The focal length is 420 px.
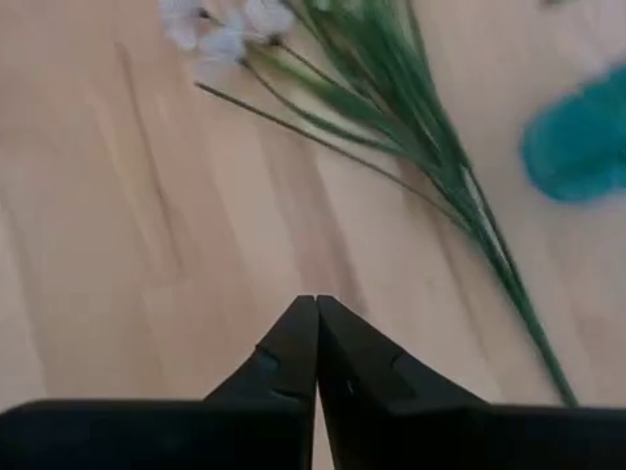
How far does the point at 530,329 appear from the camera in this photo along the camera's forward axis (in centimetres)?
20.3

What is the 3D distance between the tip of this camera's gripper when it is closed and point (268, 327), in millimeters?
81

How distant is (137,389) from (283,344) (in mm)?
127

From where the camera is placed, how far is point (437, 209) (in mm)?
205

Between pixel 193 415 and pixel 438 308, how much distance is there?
180mm

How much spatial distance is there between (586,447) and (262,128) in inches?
7.07

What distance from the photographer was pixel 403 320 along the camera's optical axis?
195mm

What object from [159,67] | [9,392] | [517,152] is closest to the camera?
[9,392]

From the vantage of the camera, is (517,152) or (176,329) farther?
(517,152)

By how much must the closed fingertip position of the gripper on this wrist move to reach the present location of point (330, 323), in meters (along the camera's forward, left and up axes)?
(-0.022, -0.002, 0.001)

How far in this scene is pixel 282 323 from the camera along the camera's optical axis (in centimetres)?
8.6

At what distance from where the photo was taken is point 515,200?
0.700 feet

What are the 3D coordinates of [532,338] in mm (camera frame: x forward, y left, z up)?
(204, -102, -48)

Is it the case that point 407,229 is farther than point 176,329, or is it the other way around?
point 407,229

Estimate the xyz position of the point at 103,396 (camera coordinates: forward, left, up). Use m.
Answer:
(0.168, 0.088, -0.067)

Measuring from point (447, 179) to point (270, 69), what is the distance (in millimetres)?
99

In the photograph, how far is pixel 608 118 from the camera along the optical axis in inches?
7.36

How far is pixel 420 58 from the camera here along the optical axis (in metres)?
0.214

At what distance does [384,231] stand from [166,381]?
118 millimetres

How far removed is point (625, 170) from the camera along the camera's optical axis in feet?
0.611

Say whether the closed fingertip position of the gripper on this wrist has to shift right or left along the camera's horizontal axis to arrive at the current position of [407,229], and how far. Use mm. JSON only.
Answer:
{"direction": "right", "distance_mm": 42}

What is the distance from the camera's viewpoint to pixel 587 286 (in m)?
0.213

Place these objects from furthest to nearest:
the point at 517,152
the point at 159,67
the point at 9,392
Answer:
the point at 517,152, the point at 159,67, the point at 9,392

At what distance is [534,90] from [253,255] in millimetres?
167

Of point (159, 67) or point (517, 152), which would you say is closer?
point (159, 67)

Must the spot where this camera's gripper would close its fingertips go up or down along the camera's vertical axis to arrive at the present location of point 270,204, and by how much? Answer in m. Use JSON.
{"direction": "up", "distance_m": 0.033}

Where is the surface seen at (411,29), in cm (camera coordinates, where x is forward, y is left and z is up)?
(21.7, -5.0, 10.4)
